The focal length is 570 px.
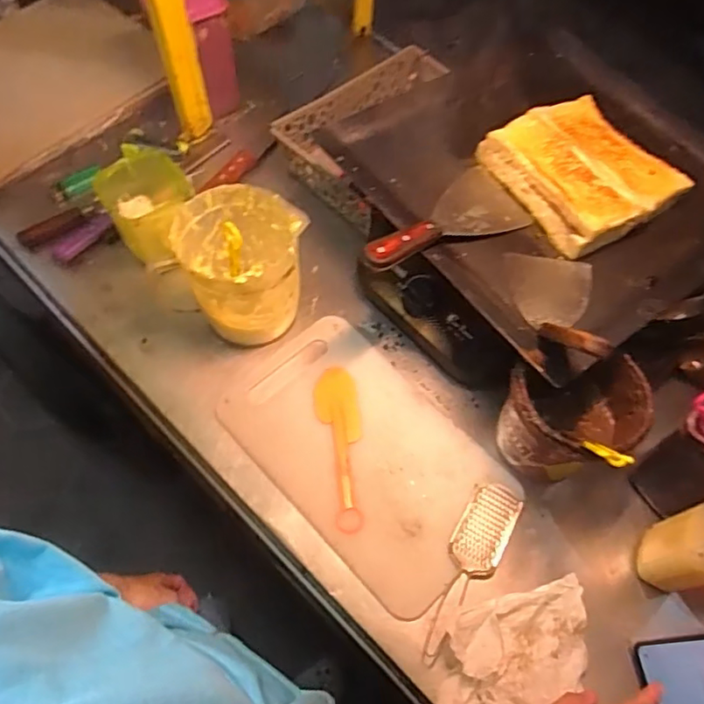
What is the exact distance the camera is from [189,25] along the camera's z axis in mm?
769

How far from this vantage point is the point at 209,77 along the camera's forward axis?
96.9 cm

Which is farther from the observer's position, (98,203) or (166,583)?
(98,203)

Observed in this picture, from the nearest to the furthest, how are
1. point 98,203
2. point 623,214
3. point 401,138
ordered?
1. point 623,214
2. point 401,138
3. point 98,203

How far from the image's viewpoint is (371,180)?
64.7 cm

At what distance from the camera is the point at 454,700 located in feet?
1.669

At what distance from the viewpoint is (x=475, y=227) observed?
1.999ft

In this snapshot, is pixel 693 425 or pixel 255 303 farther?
pixel 255 303

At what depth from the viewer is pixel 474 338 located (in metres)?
0.643

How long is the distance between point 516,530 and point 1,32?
1.089 m

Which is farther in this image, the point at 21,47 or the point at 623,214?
the point at 21,47

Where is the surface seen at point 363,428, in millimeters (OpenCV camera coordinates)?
(13, 88, 642)

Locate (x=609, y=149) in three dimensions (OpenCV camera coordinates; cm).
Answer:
(28.6, -22.3, 64.4)

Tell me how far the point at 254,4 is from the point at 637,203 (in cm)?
71.6

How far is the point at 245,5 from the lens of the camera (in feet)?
3.157

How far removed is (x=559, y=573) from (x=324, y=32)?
906mm

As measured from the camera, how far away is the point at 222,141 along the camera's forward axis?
90.9cm

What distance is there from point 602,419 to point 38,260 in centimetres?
71.3

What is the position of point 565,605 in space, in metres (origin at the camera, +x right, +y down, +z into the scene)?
(0.214, 0.255, 0.552)

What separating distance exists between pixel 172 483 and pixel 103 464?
208 mm

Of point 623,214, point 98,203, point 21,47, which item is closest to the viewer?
point 623,214

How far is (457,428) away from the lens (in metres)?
0.651

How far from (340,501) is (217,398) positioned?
187 millimetres
